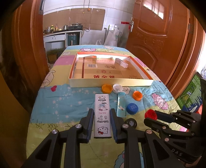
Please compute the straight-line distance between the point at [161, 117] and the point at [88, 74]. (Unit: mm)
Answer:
253
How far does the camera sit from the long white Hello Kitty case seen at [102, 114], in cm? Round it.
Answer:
12
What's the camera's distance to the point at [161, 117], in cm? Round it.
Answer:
13
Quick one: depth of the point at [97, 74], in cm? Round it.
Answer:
28
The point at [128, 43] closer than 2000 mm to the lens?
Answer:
Yes.
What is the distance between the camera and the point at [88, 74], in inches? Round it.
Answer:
11
